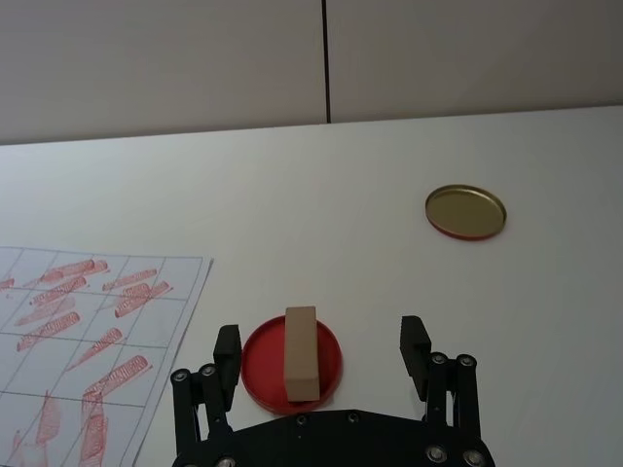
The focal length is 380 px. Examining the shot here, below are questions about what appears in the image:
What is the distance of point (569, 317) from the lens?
0.264 metres

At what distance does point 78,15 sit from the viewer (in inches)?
13.98

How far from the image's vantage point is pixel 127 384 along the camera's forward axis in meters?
0.248

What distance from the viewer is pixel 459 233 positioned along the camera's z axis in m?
0.315

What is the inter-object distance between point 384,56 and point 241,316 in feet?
0.951

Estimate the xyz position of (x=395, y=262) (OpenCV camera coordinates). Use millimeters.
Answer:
(68, 23, 306)

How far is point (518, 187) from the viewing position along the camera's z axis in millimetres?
356

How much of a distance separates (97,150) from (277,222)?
0.240m

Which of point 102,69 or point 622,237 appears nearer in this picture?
point 622,237

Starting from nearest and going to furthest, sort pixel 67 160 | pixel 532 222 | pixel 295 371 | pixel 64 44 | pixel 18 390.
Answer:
pixel 295 371, pixel 18 390, pixel 532 222, pixel 64 44, pixel 67 160

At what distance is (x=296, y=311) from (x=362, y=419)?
11.8 cm

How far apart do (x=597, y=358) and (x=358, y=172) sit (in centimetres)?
24.0

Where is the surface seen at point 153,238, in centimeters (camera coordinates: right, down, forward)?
(-13.8, 0.5, 33.8)

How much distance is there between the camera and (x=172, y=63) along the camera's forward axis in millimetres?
389

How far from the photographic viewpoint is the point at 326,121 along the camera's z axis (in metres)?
0.439

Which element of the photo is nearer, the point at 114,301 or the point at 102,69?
the point at 114,301

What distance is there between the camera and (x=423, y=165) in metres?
0.383

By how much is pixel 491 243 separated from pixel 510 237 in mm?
18

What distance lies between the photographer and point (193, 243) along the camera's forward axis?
33.2cm

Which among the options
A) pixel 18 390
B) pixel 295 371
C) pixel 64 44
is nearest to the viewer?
pixel 295 371

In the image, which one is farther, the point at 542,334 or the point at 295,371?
the point at 542,334

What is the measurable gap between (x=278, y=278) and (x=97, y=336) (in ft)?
0.449

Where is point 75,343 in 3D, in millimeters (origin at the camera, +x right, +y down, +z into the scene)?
(-167, 79, 270)
